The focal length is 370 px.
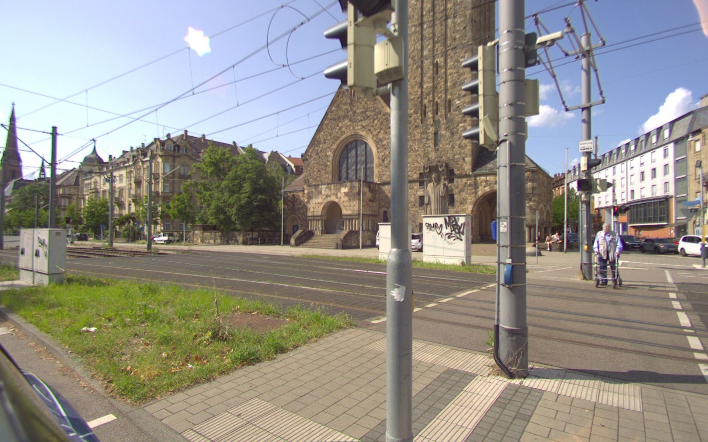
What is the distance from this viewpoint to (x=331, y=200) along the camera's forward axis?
39.5 metres

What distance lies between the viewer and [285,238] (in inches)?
1932

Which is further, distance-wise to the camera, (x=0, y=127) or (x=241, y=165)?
(x=241, y=165)

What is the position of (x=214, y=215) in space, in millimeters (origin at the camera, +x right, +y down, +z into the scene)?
(-16746, -514, 45849)

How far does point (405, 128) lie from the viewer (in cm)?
221

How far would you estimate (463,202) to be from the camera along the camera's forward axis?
1345 inches

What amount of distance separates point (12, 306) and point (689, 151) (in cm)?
7185

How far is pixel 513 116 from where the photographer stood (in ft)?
11.8

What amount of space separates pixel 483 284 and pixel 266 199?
123ft

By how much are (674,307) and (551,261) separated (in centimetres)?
1592

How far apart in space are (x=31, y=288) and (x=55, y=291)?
2.17 meters

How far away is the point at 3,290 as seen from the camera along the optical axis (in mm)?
8120

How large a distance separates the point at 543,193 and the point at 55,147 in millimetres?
36284

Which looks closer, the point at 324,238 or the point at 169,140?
the point at 324,238

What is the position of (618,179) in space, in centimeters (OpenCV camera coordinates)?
(5378, -773, 7313)

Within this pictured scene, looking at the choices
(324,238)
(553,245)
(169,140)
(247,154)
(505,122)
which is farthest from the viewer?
(169,140)

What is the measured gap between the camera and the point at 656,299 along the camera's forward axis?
8.01m

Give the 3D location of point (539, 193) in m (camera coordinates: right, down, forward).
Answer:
(16.17, -2.15, 31.13)

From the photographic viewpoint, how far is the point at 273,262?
1776 centimetres

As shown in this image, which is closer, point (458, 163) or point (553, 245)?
point (553, 245)

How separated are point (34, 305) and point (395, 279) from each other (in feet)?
28.4

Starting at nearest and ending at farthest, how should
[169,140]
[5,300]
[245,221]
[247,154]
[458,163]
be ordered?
1. [5,300]
2. [458,163]
3. [245,221]
4. [247,154]
5. [169,140]

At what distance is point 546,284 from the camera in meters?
10.3
